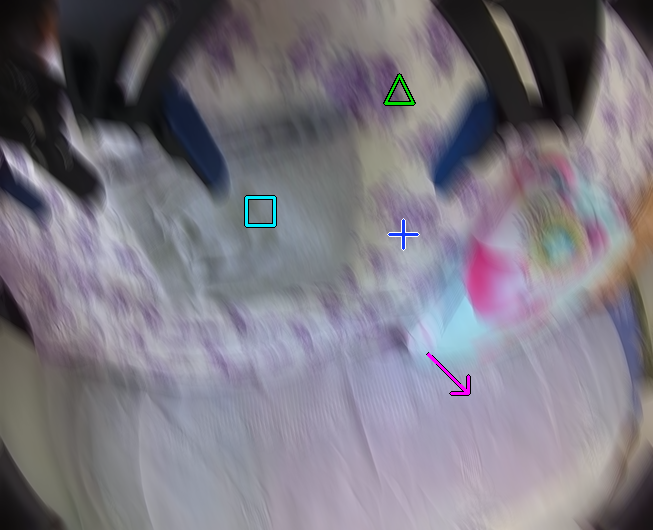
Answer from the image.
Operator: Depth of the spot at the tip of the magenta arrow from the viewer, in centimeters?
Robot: Roughly 42.4 centimeters.
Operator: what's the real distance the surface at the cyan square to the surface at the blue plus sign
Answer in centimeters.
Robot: roughly 18.4 centimeters
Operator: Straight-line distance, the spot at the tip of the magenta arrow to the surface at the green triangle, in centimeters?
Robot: My estimate is 55.2 centimeters.
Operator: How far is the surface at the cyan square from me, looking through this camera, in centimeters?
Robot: It's roughly 19.4 centimeters from the lens.
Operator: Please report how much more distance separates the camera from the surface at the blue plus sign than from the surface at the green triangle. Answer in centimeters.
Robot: Around 15.0 centimeters deeper.
